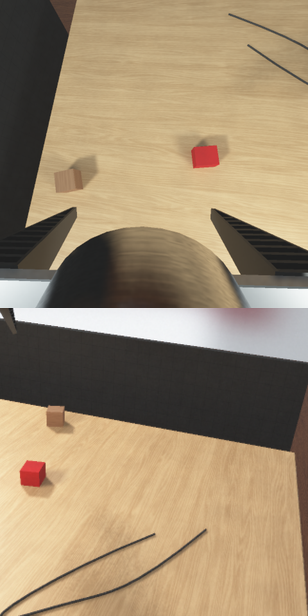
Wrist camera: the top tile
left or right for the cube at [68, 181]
Hmm, left.

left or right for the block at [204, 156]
Hmm, right.

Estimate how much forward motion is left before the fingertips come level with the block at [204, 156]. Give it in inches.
That'd be 8.2 inches.

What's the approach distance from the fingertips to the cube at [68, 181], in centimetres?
20.3 centimetres more.

